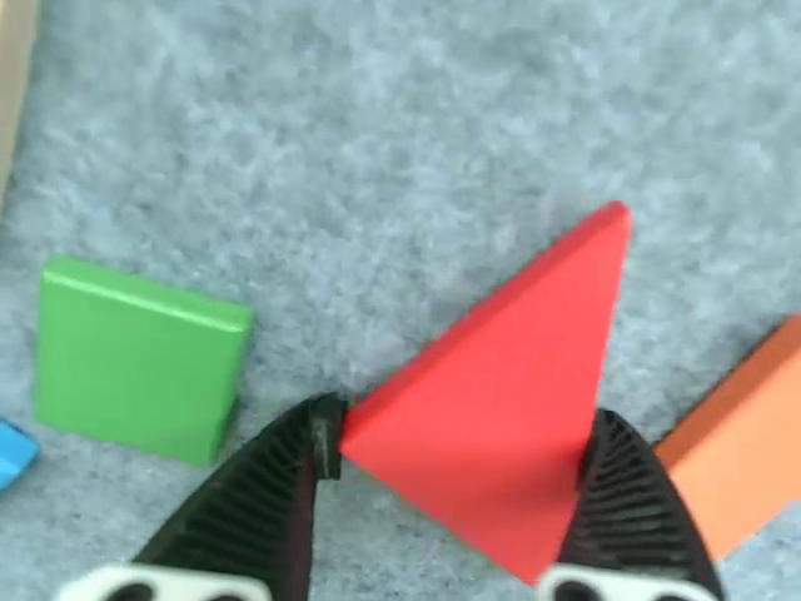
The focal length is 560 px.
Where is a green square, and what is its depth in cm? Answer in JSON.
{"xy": [140, 357], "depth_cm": 11.7}
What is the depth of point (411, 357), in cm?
12.3
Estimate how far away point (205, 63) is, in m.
0.097
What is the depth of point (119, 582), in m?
0.069
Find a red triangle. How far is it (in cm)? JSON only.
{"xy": [473, 432], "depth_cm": 11.7}
